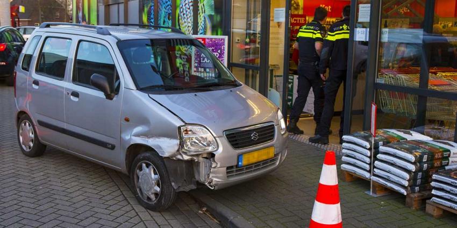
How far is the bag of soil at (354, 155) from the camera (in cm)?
568.4
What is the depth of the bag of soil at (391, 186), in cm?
518.9
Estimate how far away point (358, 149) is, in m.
5.609
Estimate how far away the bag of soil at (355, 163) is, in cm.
568.8
